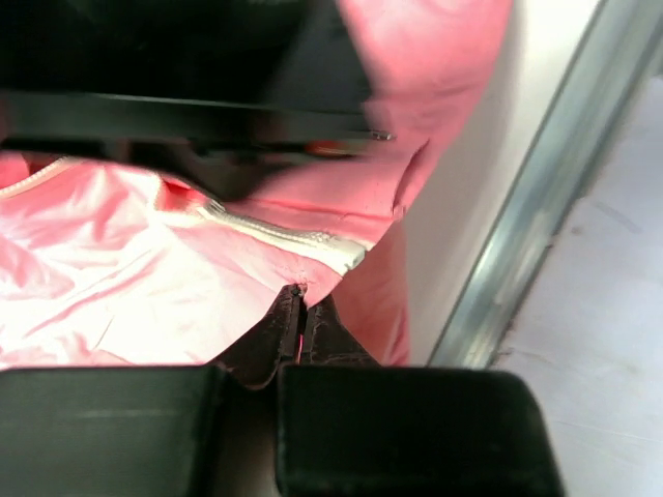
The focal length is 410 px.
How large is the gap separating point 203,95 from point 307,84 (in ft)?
0.076

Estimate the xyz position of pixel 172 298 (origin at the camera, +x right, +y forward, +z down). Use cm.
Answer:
(-12.0, 32.1, 3.7)

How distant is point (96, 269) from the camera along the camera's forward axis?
32.8cm

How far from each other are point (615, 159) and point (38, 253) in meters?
0.437

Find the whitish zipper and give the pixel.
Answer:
(280,233)

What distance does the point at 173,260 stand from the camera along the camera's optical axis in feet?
1.049

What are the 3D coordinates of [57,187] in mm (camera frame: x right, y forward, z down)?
(-196, 297, -48)

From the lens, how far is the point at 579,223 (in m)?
0.282

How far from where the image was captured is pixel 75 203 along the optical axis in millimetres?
306

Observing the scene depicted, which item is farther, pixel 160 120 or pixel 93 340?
pixel 93 340

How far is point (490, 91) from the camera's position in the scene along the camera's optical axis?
287 mm

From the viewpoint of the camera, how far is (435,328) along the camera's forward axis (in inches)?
12.08

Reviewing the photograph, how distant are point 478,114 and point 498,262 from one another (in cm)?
10.8

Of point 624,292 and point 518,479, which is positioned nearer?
point 518,479

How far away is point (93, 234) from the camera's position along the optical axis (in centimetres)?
31.8

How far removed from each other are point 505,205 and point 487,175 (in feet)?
0.082

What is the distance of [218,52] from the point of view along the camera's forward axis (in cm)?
7.2

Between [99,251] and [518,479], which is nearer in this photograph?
[518,479]
